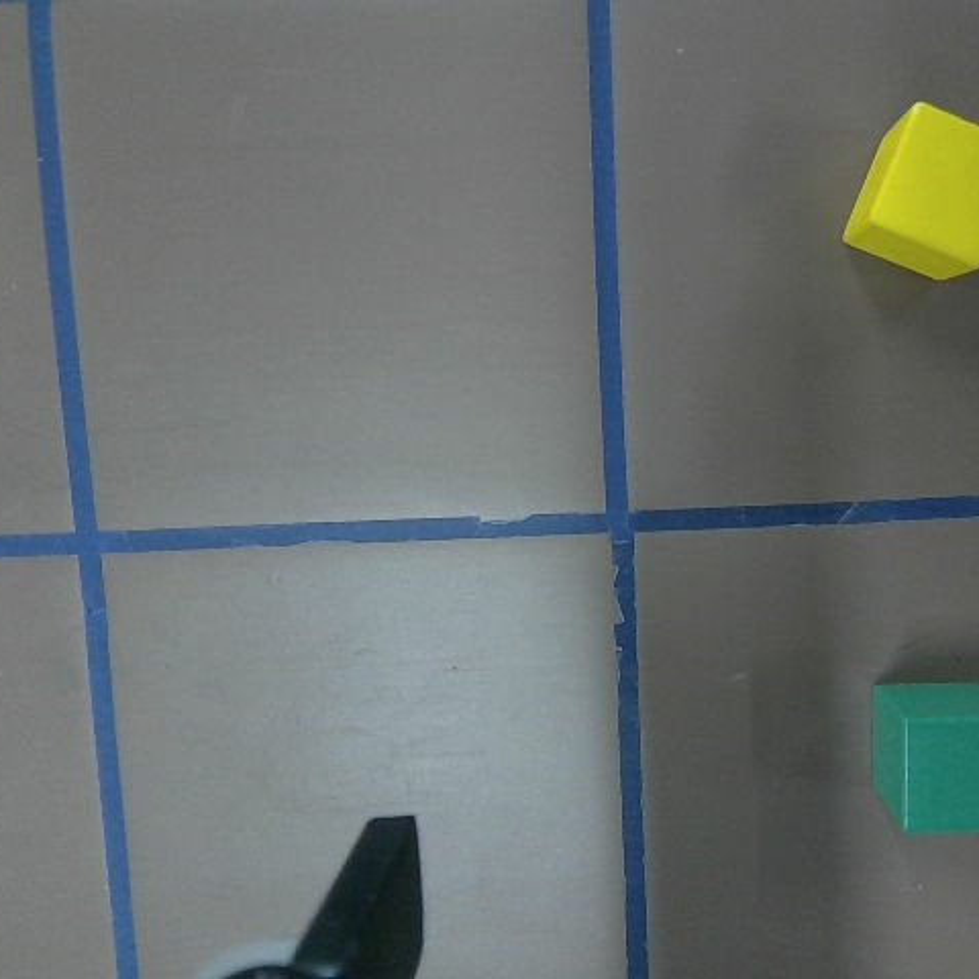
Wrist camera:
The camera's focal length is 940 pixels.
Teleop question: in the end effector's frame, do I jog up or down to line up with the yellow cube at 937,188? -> up
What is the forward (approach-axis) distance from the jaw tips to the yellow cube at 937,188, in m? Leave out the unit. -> 0.22
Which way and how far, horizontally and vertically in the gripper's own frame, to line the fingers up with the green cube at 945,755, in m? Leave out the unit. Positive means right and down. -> 0.12, 0.07
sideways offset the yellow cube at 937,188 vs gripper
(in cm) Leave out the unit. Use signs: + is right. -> 11
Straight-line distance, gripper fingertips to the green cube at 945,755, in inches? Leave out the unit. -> 10
